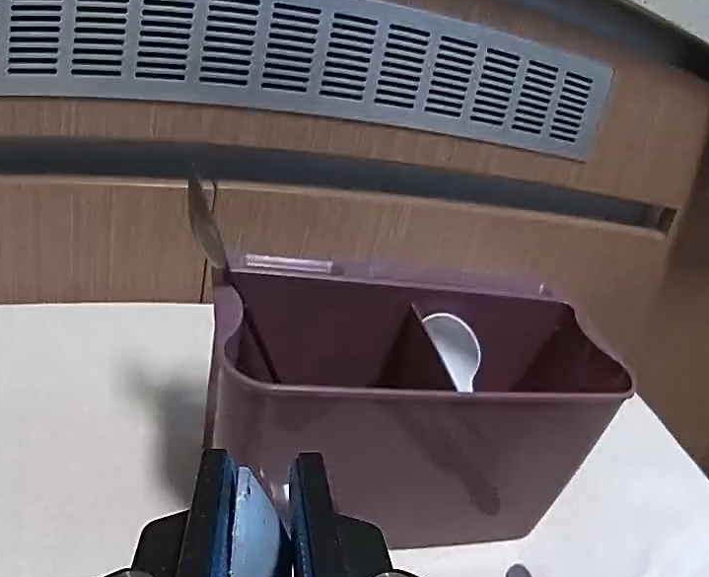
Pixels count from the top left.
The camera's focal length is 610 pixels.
| distance camera to the grey vent near (187, 56) | 324 mm |
| pixel of the purple caddy | (414, 442) |
| estimated depth of pixel (70, 41) | 294 mm |
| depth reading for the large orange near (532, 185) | not in the image |
